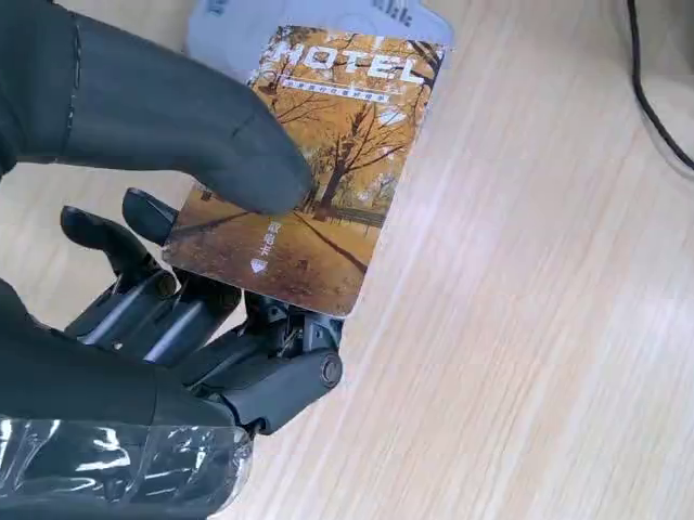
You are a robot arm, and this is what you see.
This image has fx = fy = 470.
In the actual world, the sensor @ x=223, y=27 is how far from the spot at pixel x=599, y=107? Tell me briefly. ~0.221m
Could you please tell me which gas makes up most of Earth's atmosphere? Nitrogen
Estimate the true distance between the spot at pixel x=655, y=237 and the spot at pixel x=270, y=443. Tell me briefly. Roughly 0.257m in a straight line.
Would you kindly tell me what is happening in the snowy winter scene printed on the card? The card doesn't show a snowy winter scene; it shows autumn trees in golden and orange tones.
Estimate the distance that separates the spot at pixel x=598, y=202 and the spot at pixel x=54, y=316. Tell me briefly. Best guess: 0.298m.
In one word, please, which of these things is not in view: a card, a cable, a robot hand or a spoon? Spoon
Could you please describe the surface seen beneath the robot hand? It is a pale surface with a light wood-grain pattern.
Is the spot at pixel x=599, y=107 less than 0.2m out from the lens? no
